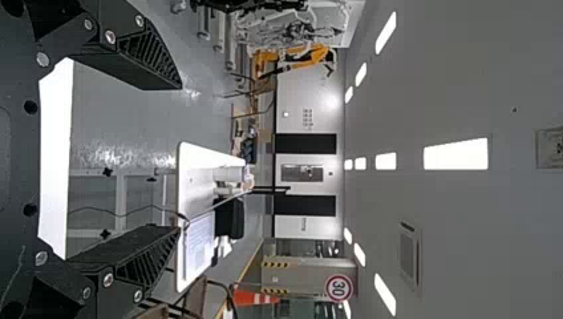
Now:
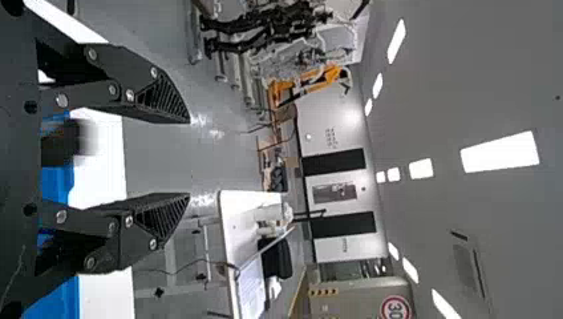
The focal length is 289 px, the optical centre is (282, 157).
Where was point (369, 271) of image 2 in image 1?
[323, 252]
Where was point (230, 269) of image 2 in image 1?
[180, 219]
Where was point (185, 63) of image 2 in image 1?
[166, 10]
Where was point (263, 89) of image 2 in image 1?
[247, 56]
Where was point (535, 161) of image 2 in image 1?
[484, 166]
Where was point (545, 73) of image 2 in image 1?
[508, 86]
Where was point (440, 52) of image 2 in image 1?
[423, 50]
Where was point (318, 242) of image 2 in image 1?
[278, 218]
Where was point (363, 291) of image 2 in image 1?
[313, 268]
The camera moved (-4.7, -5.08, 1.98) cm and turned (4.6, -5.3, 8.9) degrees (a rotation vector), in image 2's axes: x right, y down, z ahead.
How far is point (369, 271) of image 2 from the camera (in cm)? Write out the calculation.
In image 1: (323, 252)
Lens distortion: small
Without the rotation = (323, 252) rotated by (-4.6, 5.3, -8.9) degrees = (369, 271)
Disparity in x = 369 − 369 = 0 px, too small to triangulate
Depth by eye ≈ 805.5 cm
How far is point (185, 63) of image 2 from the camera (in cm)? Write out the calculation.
In image 1: (166, 10)
Lens distortion: small
Without the rotation = (166, 10) rotated by (-4.6, 5.3, -8.9) degrees = (181, 59)
Disparity in x = 181 − 185 = -4 px, too small to triangulate
Depth by eye ≈ 268.3 cm
